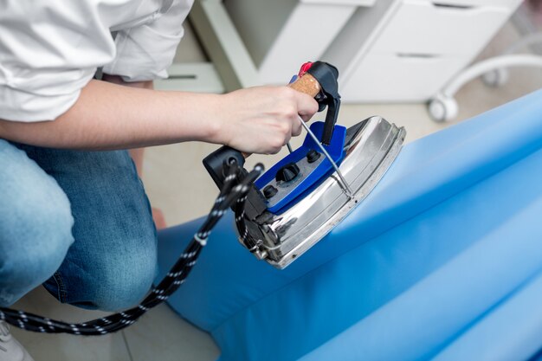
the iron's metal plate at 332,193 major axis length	19.6 centimeters.
